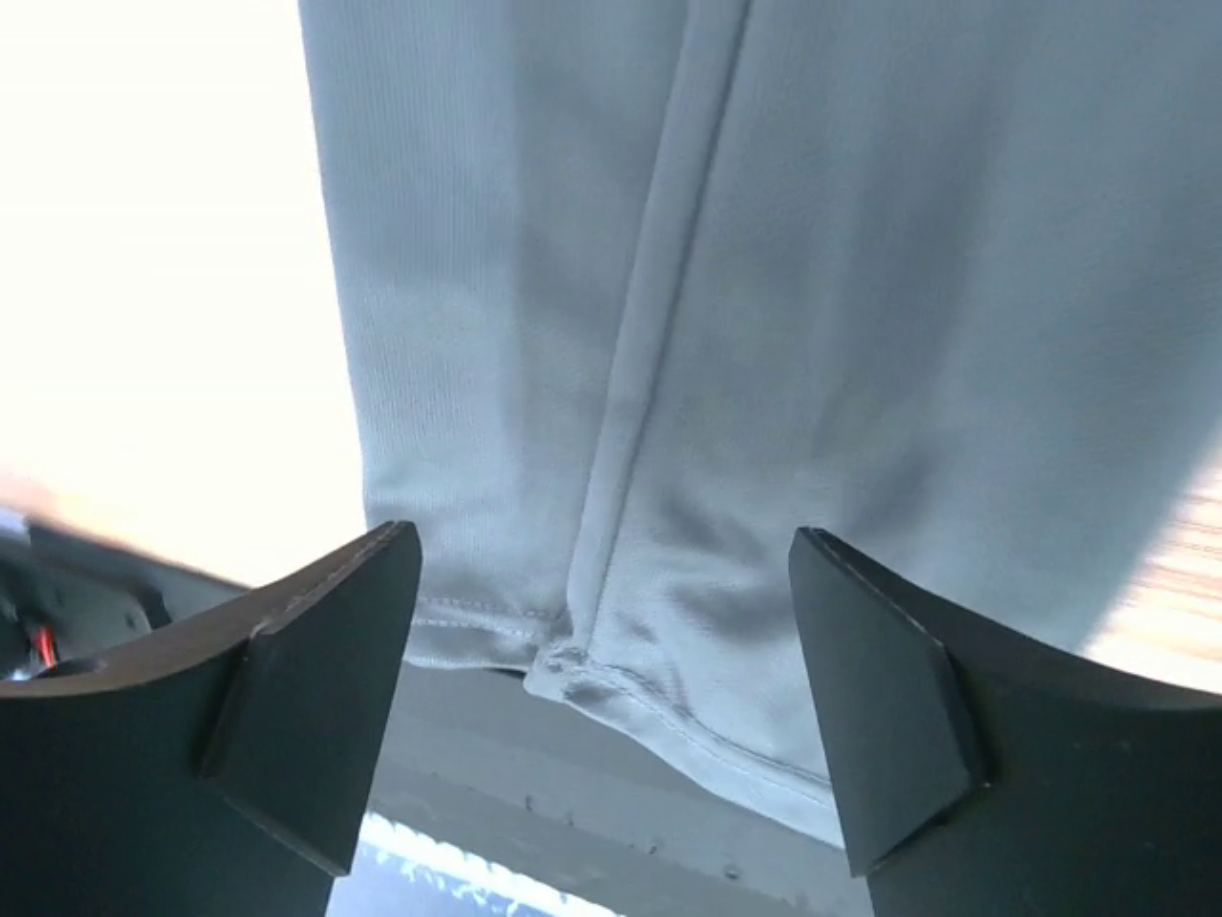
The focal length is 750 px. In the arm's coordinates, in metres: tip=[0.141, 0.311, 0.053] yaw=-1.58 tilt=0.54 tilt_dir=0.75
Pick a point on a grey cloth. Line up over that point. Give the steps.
Grey cloth: pixel (711, 277)
Spot straight below the gripper: (667, 457)
Error right in the picture ≈ 0.008 m
Error up in the picture ≈ 0.046 m
Picture right, in the arm's axes = (cos(yaw), sin(yaw)) = (cos(-1.58), sin(-1.58)) = (-0.009, -1.000)
Picture up, in the arm's axes = (-sin(yaw), cos(yaw)) = (1.000, -0.009)
Move = error right · picture right + error up · picture up = 0.008 · (-0.009, -1.000) + 0.046 · (1.000, -0.009) = (0.046, -0.008) m
Goal = tip + move = (0.141, 0.311) + (0.046, -0.008) = (0.187, 0.303) m
Distance to move = √(0.046² + (-0.008)²) = 0.047 m
Lined up already (within 0.02 m)? 0.047 ≥ 0.02, so no
